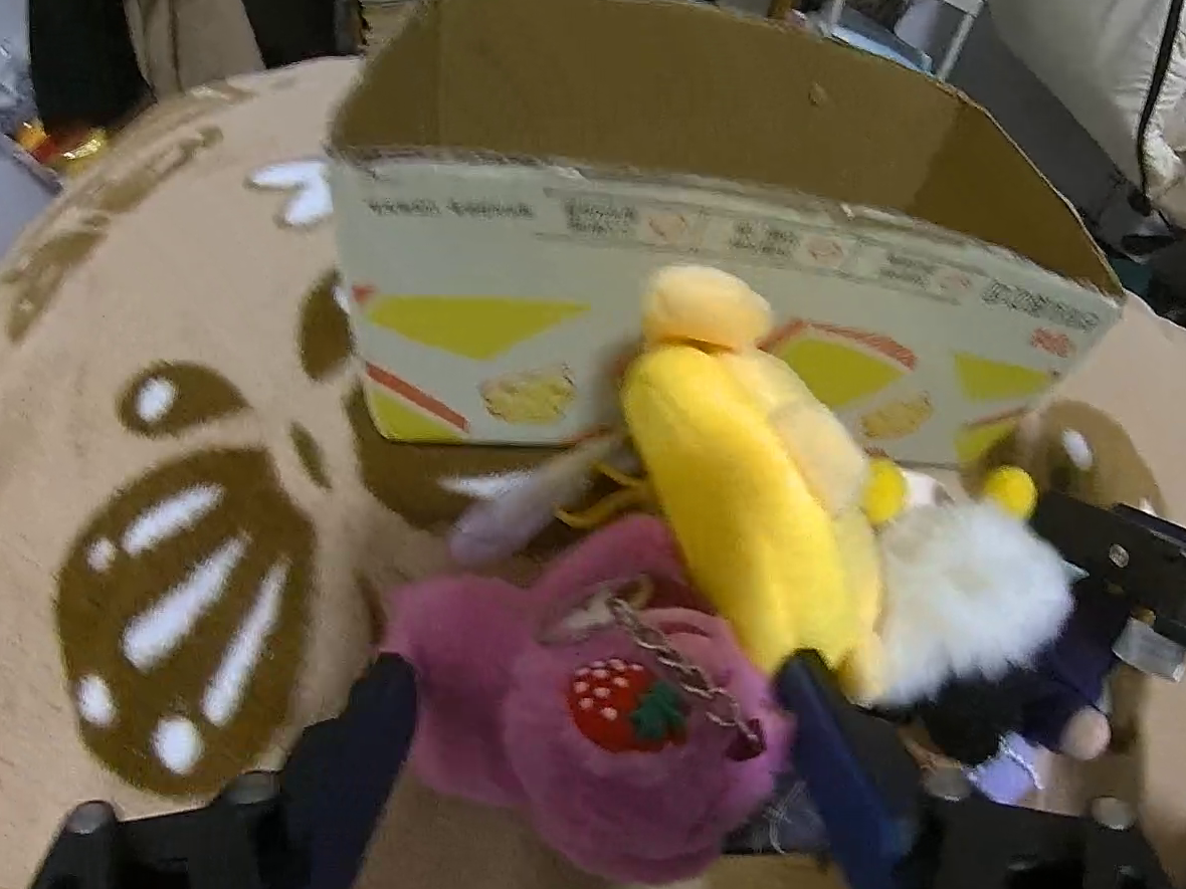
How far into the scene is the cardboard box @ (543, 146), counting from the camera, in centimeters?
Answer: 24.4 cm
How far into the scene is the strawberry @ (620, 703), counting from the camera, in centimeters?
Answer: 10.2 cm
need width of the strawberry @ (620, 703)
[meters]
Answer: 0.020 m
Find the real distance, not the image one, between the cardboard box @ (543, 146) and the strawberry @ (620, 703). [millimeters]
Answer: 241 mm
